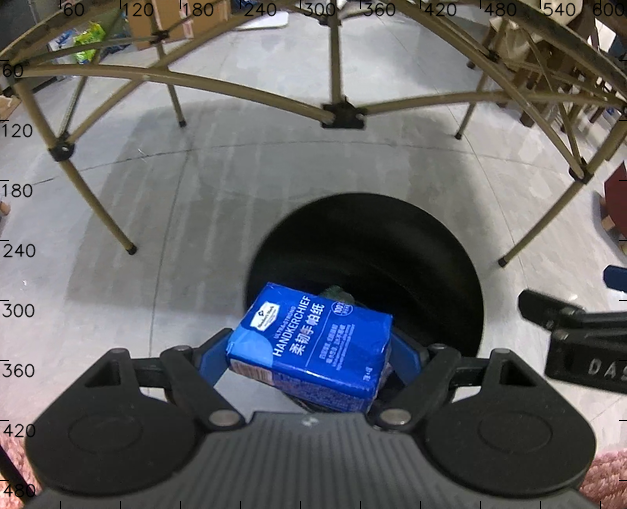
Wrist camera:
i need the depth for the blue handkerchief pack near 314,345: It's roughly 12.8 cm from the lens.
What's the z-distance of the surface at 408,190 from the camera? That's 65.6 cm.
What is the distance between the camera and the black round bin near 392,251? Roughly 35.4 cm.
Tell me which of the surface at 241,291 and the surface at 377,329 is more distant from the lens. That would be the surface at 241,291.
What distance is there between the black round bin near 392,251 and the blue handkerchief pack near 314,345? Roughly 25.2 cm.
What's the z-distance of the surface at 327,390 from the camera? Estimated at 11.6 cm.
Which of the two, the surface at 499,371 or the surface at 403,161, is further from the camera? Farther: the surface at 403,161
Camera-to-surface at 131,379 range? Close to 7.0 cm.
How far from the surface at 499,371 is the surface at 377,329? Roughly 6.6 cm.
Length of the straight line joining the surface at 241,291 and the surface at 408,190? About 44.0 cm, straight-line.
